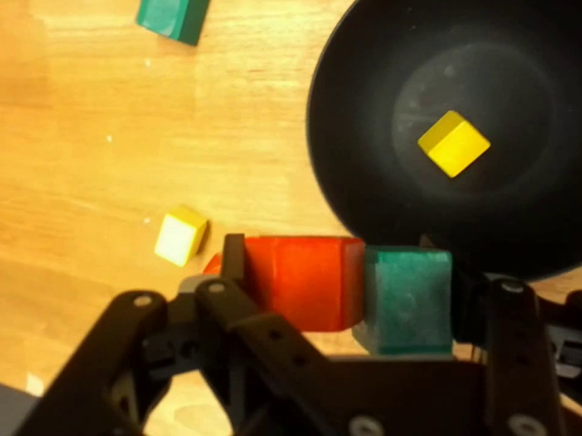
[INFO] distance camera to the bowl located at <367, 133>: 28.3cm
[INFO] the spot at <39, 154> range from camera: 39.5cm
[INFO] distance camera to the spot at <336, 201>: 25.2cm
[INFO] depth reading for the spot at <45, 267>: 41.9cm
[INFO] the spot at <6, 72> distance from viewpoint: 38.9cm
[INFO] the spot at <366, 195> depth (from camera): 27.7cm
